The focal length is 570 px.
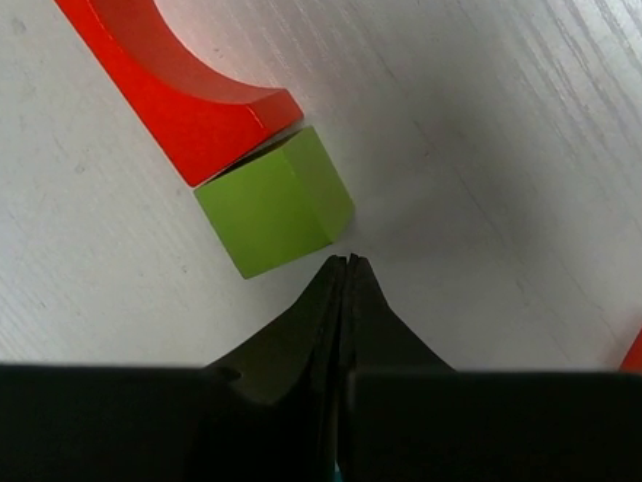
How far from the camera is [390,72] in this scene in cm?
13.7

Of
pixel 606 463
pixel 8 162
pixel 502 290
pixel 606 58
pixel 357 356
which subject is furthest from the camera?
pixel 8 162

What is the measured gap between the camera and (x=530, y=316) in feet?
0.497

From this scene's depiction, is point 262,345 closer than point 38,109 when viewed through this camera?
Yes

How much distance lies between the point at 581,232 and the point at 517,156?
0.084 ft

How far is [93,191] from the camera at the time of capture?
0.172m

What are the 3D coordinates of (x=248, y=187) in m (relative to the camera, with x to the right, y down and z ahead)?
(-0.016, -0.012, 0.131)

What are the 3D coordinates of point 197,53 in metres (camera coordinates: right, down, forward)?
(-0.032, -0.049, 0.148)

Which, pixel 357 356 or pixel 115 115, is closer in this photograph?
pixel 357 356

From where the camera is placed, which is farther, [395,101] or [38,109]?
[38,109]

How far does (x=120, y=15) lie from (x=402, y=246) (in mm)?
89

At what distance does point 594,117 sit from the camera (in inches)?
5.02

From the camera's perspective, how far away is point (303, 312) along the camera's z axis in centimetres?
10.6

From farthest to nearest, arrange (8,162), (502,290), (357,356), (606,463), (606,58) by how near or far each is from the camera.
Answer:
(8,162) → (502,290) → (606,58) → (357,356) → (606,463)

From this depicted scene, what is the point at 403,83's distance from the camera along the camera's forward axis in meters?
0.137

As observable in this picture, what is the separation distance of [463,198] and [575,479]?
118 mm

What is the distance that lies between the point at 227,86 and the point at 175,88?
0.052ft

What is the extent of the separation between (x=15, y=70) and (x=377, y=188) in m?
0.107

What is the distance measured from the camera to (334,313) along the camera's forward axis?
0.106 meters

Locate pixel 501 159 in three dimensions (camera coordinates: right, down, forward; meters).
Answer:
(0.045, -0.020, 0.137)

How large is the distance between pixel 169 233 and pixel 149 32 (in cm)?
5.8

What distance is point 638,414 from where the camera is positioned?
0.032 meters

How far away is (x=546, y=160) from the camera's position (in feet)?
0.441
